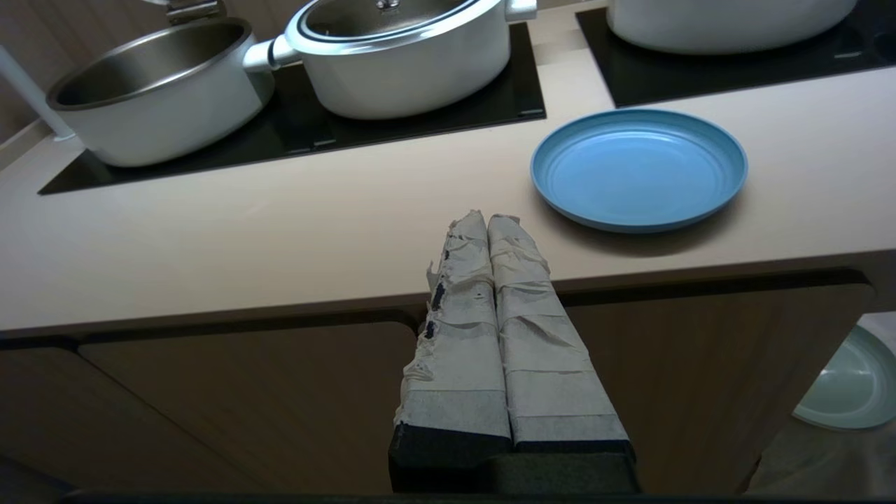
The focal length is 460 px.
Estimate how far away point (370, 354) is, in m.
0.478
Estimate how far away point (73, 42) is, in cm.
101.9
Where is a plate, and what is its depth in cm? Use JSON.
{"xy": [639, 166], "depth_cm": 46.8}
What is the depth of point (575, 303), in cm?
40.9
